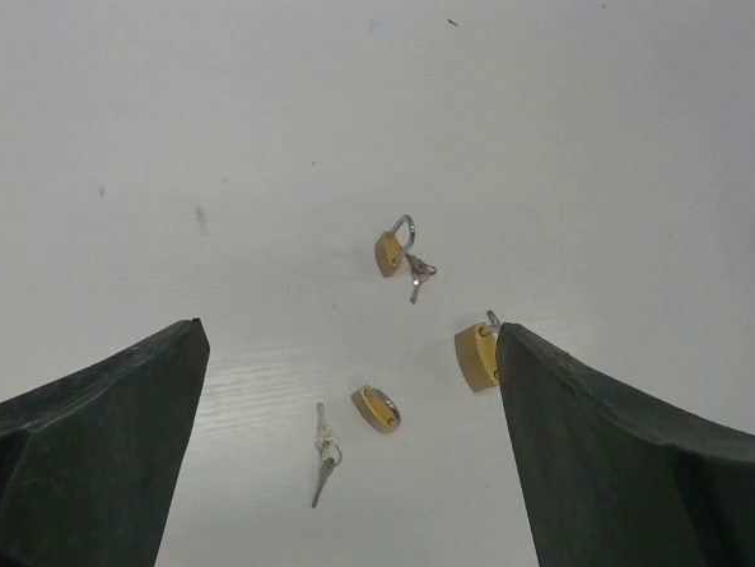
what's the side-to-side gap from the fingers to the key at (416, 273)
4.1 centimeters right.
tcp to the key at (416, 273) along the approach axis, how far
20.3 centimeters ahead.
